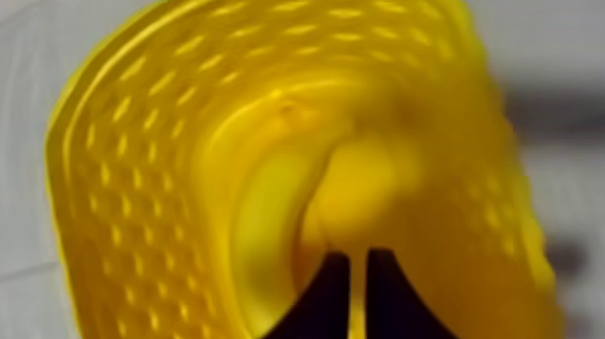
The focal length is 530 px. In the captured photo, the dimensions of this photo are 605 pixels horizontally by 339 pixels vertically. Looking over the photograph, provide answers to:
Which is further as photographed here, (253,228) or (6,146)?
(6,146)

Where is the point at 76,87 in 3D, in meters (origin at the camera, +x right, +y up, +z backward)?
(-0.099, 0.035, -0.212)

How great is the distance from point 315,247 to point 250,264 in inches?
1.39

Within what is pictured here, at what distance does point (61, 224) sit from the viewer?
0.197 meters

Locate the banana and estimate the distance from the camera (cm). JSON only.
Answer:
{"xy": [374, 180], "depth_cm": 26.9}

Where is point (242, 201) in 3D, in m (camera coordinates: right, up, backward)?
(-0.032, -0.017, -0.278)

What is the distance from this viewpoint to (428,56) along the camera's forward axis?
0.213m

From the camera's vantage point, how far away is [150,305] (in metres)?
0.226

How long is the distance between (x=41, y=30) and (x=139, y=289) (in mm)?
237

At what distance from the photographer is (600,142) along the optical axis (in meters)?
0.251

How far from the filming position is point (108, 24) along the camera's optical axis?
13.19 inches

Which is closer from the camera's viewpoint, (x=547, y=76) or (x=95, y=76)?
(x=95, y=76)

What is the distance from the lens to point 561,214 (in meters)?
0.252

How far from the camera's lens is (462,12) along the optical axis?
0.176 m

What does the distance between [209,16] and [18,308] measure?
25.2cm

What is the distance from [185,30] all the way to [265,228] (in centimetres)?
11.0

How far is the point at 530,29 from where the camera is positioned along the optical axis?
0.882 ft

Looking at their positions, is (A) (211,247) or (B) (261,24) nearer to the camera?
(B) (261,24)
